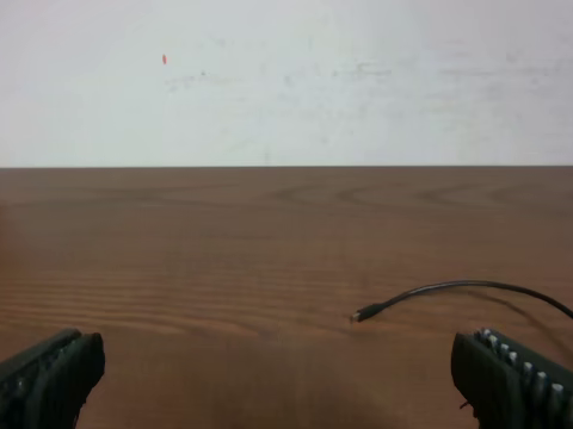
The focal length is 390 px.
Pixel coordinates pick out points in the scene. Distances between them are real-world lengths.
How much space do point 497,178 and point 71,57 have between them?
0.66m

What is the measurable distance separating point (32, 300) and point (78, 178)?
295 millimetres

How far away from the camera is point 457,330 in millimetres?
326

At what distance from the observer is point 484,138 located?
0.60 meters

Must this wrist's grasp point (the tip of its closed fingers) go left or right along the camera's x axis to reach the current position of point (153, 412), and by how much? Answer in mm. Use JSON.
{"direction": "left", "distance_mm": 90}

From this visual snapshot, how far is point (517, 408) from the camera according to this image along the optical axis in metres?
0.08

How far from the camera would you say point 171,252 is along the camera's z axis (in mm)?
433

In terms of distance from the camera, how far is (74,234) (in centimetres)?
46.9

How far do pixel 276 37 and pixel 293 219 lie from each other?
260 mm

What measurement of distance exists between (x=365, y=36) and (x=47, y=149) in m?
0.54

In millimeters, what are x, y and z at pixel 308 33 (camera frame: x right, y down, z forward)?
(30, -249, 534)

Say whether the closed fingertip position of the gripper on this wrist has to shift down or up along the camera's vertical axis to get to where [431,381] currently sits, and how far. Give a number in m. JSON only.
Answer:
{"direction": "down", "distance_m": 0.089}

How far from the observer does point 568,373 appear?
70 mm

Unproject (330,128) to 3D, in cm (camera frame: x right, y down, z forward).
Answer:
(6.7, -13.3, 59.9)

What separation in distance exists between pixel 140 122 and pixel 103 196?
13.5 centimetres

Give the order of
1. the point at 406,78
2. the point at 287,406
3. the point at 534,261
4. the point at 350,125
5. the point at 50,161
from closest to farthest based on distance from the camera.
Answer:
1. the point at 287,406
2. the point at 534,261
3. the point at 406,78
4. the point at 350,125
5. the point at 50,161

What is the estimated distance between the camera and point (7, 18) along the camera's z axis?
0.54 metres

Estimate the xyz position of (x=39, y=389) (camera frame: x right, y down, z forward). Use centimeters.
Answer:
(-4.8, 3.4, 7.5)

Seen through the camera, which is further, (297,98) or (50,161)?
(50,161)

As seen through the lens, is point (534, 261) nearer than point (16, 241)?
Yes

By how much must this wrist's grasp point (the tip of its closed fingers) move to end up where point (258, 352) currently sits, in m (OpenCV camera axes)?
(-0.020, 0.077, 0.215)

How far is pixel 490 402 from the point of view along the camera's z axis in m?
0.09

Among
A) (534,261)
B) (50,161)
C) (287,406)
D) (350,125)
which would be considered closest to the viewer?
(287,406)

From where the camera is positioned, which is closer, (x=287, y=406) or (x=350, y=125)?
(x=287, y=406)

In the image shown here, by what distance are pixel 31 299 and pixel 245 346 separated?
22.1 centimetres

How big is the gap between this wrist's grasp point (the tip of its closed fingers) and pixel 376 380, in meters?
0.22

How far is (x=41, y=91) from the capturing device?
0.59 meters
